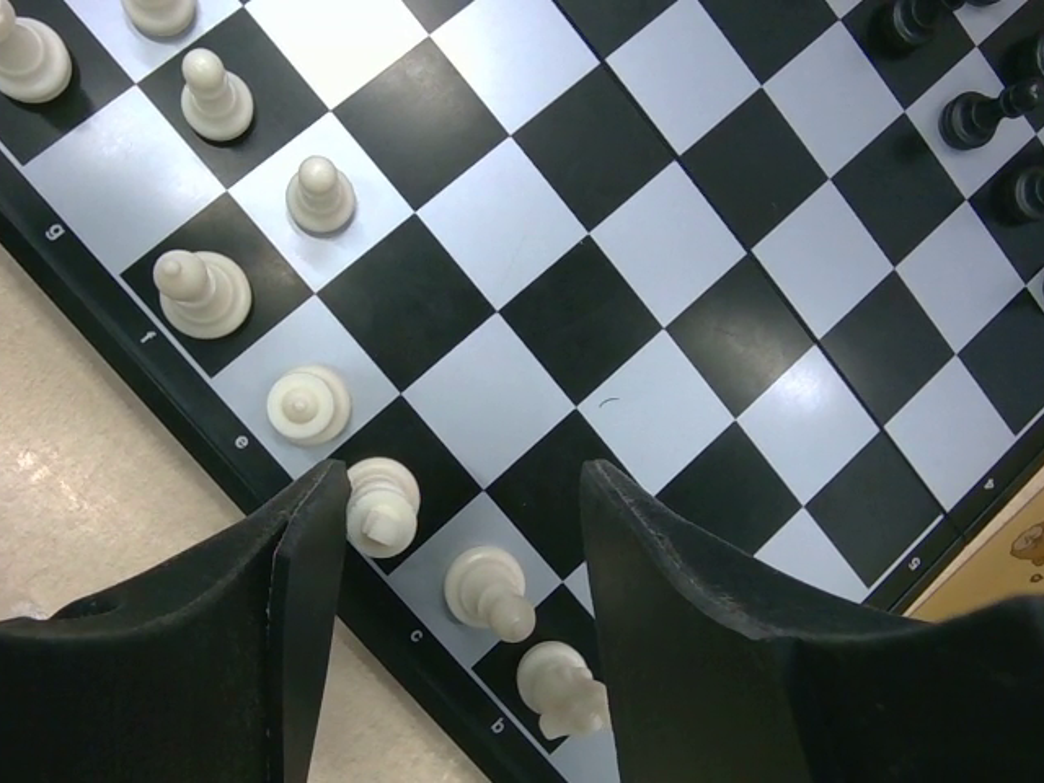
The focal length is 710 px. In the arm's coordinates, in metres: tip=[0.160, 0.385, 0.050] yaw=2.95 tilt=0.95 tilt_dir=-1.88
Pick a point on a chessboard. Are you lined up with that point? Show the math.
Chessboard: at (676, 269)
Spot straight below the gripper: (449, 469)
Offset right in the picture ≈ 0.059 m
Offset up in the picture ≈ 0.051 m
Picture right, in the arm's axes = (cos(yaw), sin(yaw)) = (cos(2.95), sin(2.95)) = (-0.982, 0.190)
Picture up, in the arm's axes = (-sin(yaw), cos(yaw)) = (-0.190, -0.982)
Move = offset right × picture right + offset up × picture up = 0.059 × (-0.982, 0.190) + 0.051 × (-0.190, -0.982) = (-0.068, -0.039) m
Target = tip + move = (0.160, 0.385) + (-0.068, -0.039) = (0.092, 0.346) m
Length of the move = √((-0.068)² + (-0.039)²) = 0.078 m
Lined up (within 0.02 m)? 0.078 ≥ 0.02, so no
